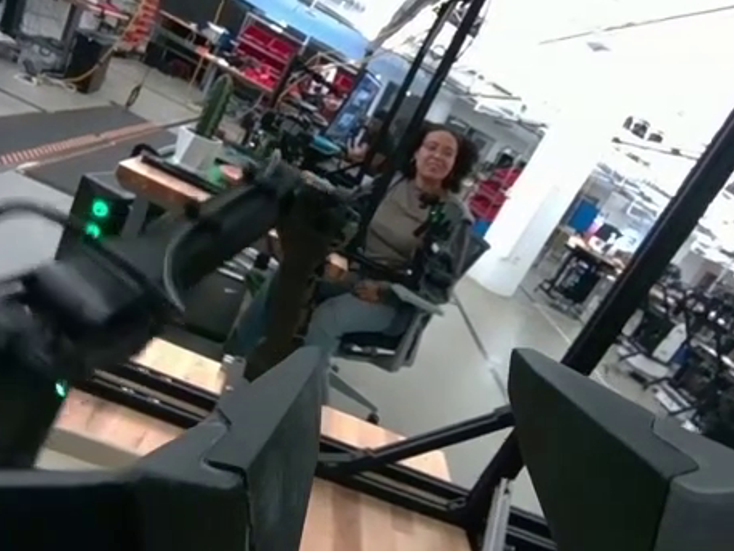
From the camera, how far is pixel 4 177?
3.002 metres

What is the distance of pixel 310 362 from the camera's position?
0.322ft

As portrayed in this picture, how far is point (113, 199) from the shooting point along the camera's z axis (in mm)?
2361

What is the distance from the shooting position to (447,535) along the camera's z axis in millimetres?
766

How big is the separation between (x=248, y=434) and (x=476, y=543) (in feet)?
2.726

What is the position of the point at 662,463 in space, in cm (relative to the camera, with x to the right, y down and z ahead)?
(3.5, 2.2, 6.0)

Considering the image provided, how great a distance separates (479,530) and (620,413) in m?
0.818

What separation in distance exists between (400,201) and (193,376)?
121.4cm

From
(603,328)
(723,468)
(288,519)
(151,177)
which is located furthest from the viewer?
(151,177)

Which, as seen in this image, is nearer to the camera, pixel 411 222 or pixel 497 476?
pixel 497 476

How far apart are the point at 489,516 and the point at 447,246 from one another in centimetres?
110.1

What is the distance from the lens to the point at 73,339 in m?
0.299

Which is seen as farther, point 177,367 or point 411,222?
point 411,222

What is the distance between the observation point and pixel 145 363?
2.539 ft

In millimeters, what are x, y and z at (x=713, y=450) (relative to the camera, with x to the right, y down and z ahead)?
(44, 22, 64)

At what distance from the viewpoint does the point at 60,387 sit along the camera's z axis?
0.293m

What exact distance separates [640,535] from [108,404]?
741 mm

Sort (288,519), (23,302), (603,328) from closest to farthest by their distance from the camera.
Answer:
(288,519)
(23,302)
(603,328)

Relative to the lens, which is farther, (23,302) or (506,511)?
(506,511)

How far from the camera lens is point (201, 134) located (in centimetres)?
185.1

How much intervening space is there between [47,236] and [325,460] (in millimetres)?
2521

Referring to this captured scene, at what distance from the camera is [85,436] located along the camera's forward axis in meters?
0.596

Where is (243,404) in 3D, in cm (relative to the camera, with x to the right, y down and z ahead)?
(-1.9, 2.0, 7.9)
